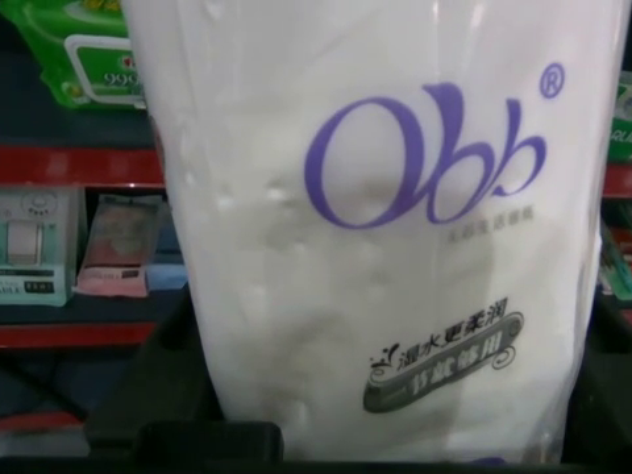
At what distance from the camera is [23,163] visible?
42.2 cm

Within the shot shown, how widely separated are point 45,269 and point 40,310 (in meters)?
0.074

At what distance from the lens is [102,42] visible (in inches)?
14.96

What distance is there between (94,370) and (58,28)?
0.907 meters

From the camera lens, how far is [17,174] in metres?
0.427

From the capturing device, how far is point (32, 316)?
767 mm

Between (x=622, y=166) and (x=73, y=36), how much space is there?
1.876ft

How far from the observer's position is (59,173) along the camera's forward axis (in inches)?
16.76

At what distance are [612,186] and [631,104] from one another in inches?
4.58

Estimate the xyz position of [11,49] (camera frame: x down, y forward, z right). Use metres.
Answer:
(-0.211, 0.505, -0.341)

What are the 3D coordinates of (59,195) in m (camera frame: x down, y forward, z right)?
(-0.070, 0.757, -0.433)

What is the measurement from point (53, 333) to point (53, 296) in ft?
0.210

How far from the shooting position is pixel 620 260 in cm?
88.7

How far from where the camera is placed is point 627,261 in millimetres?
885

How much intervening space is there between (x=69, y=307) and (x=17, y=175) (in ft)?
1.382

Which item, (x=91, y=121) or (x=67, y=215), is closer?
(x=91, y=121)

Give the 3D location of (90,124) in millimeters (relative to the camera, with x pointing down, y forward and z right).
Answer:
(-109, 434, -219)

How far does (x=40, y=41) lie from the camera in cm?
40.1

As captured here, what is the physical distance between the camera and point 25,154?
1.368 feet
